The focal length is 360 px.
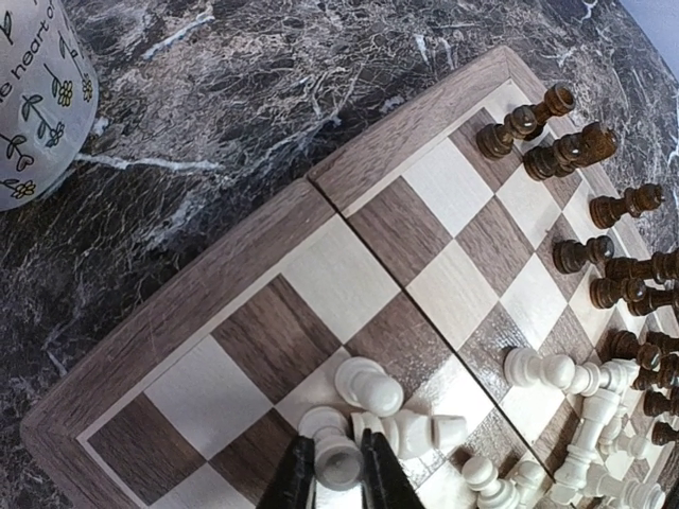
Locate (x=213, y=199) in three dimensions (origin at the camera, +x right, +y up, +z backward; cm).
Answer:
(-4.6, 2.2, -13.9)

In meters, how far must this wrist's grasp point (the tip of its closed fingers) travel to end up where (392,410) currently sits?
0.020

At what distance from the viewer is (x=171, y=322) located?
10.5cm

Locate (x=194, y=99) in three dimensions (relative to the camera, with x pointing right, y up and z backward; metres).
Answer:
(-0.060, 0.069, -0.144)

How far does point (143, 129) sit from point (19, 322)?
10.0 centimetres

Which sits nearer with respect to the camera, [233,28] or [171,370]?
[171,370]

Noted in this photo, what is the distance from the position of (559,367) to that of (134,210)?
168 millimetres

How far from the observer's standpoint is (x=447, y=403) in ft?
0.392

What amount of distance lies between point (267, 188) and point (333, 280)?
0.169ft

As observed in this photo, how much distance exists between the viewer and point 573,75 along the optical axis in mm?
207

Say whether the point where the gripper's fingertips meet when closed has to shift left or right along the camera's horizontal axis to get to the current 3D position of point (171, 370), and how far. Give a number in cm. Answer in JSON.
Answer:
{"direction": "left", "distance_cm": 5.2}

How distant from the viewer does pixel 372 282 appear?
0.395 ft

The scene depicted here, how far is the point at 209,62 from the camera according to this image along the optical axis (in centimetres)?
14.8

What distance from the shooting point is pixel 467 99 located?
0.144 meters

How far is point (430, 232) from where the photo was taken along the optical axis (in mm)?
128

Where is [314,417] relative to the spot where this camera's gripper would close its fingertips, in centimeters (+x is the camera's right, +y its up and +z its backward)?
(-0.7, 0.4, -1.3)

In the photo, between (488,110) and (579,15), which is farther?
(579,15)

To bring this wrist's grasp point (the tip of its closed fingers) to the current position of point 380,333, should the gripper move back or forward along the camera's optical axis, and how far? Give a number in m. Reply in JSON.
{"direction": "forward", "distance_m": 0.026}

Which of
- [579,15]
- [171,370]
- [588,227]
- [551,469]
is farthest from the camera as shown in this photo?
[579,15]

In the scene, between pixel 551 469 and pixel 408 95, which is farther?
pixel 408 95

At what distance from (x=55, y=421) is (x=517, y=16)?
0.348 meters

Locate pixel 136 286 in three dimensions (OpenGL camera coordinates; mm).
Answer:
(-75, -12, -127)

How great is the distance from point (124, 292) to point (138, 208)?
34 millimetres

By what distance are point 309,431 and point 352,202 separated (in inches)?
2.99

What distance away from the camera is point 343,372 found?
0.111 m

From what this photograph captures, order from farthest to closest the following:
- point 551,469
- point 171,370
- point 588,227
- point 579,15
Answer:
point 579,15, point 588,227, point 551,469, point 171,370

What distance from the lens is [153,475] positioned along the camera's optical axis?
0.095 meters
